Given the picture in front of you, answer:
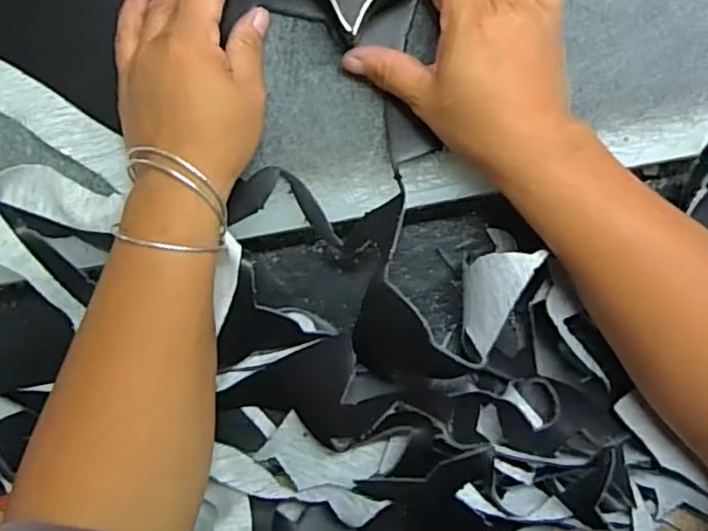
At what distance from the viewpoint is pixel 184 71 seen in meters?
0.33

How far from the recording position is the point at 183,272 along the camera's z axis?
335 millimetres

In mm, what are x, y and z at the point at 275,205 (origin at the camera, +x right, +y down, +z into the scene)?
(-49, -37, 384)

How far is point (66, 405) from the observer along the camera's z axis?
1.033 feet

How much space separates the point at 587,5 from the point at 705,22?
0.07 metres

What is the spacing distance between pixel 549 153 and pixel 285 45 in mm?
173

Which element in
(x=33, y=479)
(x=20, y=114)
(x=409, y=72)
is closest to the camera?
(x=33, y=479)

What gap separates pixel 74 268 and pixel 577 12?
0.35 m

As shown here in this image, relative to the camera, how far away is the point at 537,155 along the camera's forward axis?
1.081ft

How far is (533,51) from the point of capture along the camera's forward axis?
0.33 metres

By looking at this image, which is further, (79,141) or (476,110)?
(79,141)

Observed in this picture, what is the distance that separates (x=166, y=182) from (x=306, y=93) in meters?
0.11

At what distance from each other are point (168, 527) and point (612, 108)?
0.35 metres

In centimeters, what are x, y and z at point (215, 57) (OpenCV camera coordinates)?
(-7.4, -11.2, 33.2)

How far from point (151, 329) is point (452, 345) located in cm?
19.4

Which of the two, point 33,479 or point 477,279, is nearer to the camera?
point 33,479

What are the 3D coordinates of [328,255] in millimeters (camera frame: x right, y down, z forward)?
(-17, -7, 420)

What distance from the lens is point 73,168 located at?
1.269ft

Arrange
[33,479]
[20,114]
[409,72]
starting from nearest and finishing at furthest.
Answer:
[33,479]
[409,72]
[20,114]

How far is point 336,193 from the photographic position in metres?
0.38

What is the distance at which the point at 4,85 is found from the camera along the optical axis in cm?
38.4

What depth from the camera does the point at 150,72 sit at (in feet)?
1.07
